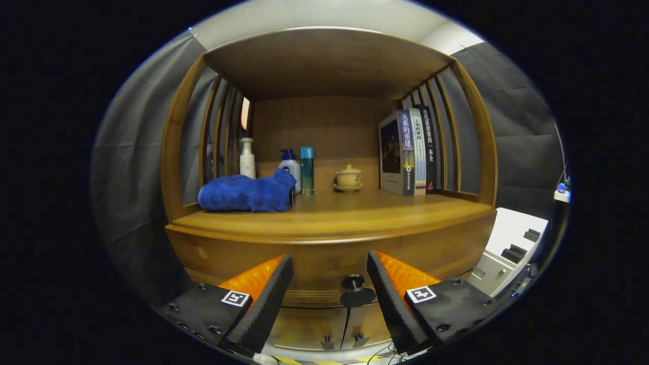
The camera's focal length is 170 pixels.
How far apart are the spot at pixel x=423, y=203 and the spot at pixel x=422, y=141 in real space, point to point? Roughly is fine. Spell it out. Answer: nineteen centimetres
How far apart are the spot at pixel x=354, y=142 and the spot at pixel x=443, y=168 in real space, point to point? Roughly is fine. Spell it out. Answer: thirty centimetres
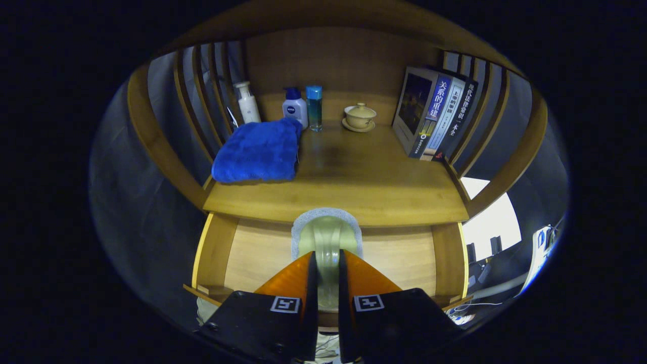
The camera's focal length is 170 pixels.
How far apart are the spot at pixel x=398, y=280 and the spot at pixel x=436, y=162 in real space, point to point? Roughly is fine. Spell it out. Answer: thirty-four centimetres
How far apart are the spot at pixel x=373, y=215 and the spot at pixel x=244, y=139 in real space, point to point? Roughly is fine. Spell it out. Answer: thirty-one centimetres
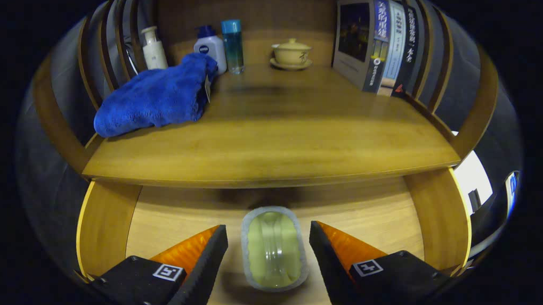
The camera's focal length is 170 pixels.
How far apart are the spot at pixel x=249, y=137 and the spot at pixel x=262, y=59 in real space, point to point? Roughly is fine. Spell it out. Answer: thirty-two centimetres
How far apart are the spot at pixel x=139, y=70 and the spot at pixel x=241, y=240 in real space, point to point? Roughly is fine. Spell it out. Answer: forty-two centimetres
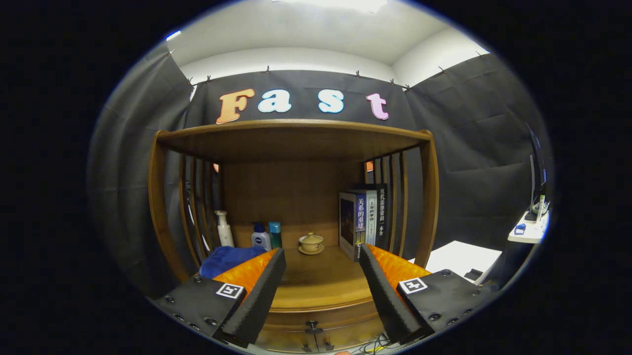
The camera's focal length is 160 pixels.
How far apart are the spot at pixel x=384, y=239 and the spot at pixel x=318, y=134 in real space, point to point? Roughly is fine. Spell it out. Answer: forty centimetres
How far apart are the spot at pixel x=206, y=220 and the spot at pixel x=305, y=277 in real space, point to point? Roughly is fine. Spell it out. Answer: thirty-five centimetres
